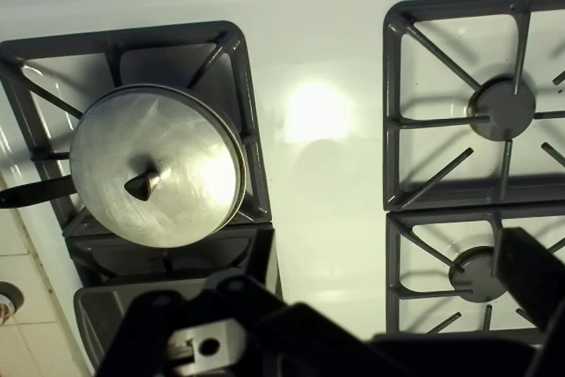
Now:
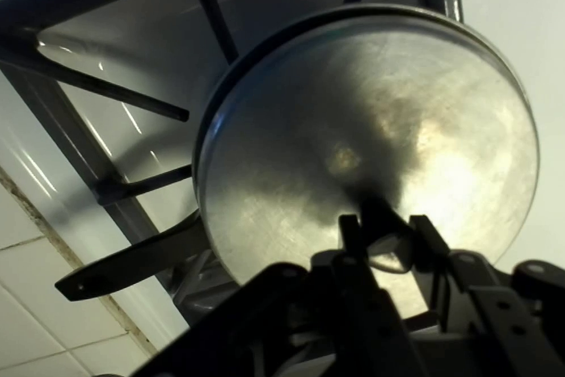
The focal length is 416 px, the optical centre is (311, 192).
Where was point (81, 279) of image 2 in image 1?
[4, 195]
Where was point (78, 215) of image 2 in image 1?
[17, 165]
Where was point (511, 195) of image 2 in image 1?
[224, 195]
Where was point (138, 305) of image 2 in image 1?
[40, 236]
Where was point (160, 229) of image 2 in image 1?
hidden
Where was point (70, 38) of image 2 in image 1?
[42, 67]
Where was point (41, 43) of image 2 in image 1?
[25, 66]
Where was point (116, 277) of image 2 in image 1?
[25, 198]
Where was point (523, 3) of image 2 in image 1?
[287, 109]
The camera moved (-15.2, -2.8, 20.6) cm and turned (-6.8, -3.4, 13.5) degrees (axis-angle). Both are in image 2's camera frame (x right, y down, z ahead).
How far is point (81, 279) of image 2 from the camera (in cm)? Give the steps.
In image 1: (4, 195)
Lens distortion: small
Corrected for the turn = (4, 195) rotated by (6.8, 3.4, -13.5) degrees = (44, 213)
Disparity in y = 213 − 279 = -66 px
Pixels from centre = 213 − 192 = 21 px
Depth = (focal length × move down − pixels from centre × move ahead) / disparity = (416 × (-2.8) − 21 × 20.6) / (-66) = (-1164.8 − 432.6) / (-66) = -1597.4 / (-66) = 24.2 cm
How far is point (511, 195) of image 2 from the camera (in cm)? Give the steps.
In image 1: (224, 195)
Lens distortion: small
Corrected for the turn = (224, 195) rotated by (6.8, 3.4, -13.5) degrees = (246, 163)
Disparity in x = 246 − 511 = -265 px
Pixels from centre = 246 − 311 = -65 px
Depth = (focal length × move right − pixels from centre × move ahead) / disparity = (416 × (-15.2) − (-65) × 20.6) / (-265) = (-6323.2 − (-1339)) / (-265) = -4984.2 / (-265) = 18.8 cm
